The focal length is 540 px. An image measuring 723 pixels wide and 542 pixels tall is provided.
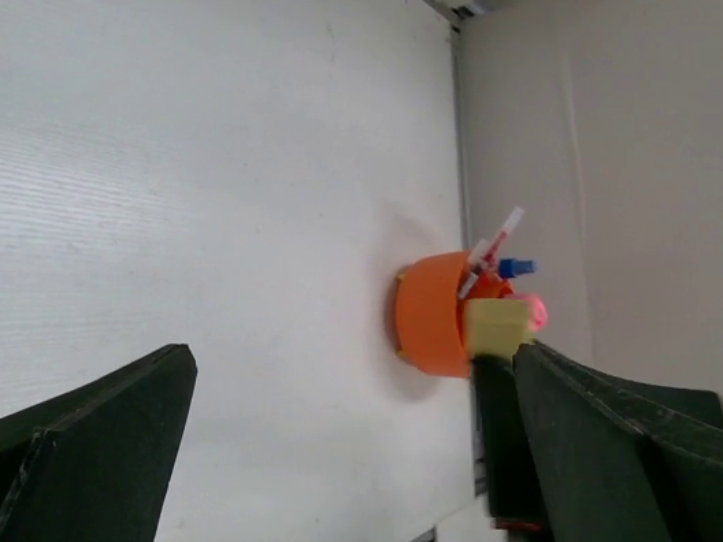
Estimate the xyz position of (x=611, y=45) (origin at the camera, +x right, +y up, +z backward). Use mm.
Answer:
(344, 309, -736)

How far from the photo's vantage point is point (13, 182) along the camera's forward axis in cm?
33.6

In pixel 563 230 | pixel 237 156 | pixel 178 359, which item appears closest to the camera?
pixel 178 359

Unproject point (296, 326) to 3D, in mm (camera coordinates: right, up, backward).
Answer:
(-61, -52, -505)

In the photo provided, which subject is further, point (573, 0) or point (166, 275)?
point (573, 0)

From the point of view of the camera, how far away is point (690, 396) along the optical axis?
0.23m

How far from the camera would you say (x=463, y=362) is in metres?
0.56

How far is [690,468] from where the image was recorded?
0.07 meters

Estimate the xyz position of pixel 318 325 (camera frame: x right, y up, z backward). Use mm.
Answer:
(-42, -54, -528)

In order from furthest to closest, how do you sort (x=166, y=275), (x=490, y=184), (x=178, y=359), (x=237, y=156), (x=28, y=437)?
(x=490, y=184)
(x=237, y=156)
(x=166, y=275)
(x=178, y=359)
(x=28, y=437)

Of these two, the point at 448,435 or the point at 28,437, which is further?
the point at 448,435

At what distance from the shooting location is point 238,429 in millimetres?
445

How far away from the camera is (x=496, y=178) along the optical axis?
0.83m

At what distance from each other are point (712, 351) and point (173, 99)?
664mm

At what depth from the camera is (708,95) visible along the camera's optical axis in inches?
25.86

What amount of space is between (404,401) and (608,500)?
0.55m

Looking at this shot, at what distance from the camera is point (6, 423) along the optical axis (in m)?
0.09

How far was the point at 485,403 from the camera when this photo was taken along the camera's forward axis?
0.20 meters

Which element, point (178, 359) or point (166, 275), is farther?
point (166, 275)

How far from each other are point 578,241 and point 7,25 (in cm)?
67.7

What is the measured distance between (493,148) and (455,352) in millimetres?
407

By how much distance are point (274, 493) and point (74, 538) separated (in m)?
0.41

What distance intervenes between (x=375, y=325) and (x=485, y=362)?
0.41 meters
